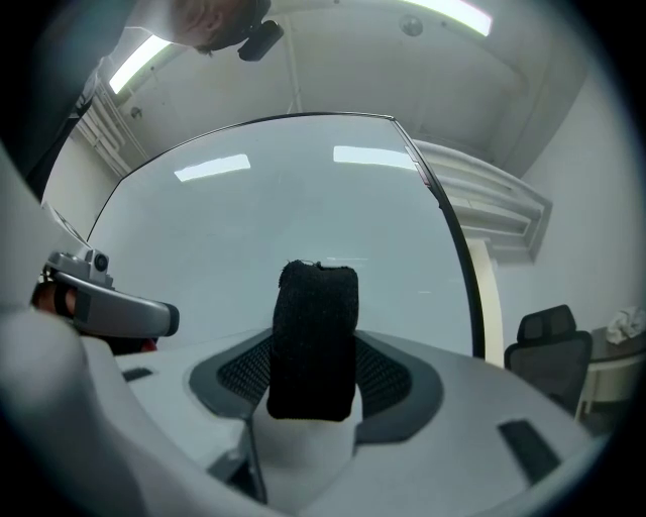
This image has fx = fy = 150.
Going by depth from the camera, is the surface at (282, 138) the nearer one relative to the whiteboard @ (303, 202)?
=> No.
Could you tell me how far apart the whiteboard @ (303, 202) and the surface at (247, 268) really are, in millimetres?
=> 102
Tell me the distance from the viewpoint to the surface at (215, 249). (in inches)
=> 6.4
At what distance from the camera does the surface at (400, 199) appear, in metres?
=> 0.181
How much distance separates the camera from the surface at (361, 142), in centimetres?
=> 23.8
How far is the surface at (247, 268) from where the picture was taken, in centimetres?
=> 15.3
